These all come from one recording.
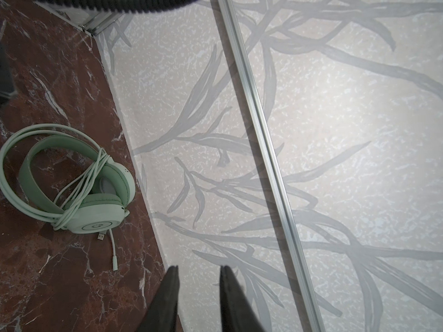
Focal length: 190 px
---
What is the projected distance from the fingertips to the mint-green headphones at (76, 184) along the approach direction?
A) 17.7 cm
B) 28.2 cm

B

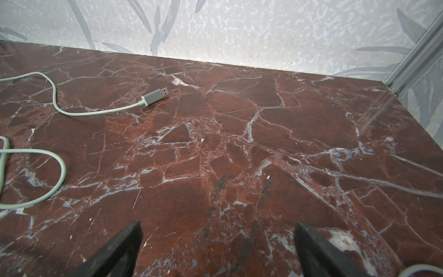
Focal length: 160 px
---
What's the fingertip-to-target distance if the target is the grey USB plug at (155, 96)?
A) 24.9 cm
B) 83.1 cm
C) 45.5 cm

A

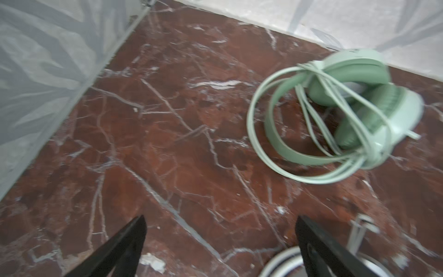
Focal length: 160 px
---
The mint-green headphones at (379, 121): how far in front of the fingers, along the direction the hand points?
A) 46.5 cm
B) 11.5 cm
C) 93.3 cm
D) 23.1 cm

B

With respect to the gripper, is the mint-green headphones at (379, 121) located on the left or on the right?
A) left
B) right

B

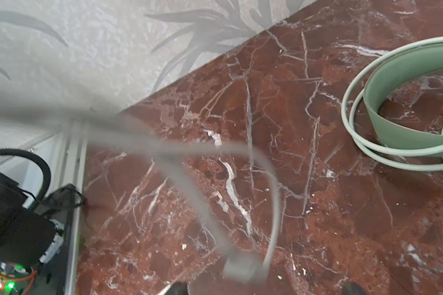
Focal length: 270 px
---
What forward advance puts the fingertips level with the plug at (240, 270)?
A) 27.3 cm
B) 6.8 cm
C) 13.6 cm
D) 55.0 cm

C

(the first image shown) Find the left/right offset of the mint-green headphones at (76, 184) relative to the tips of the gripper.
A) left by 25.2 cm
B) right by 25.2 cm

A

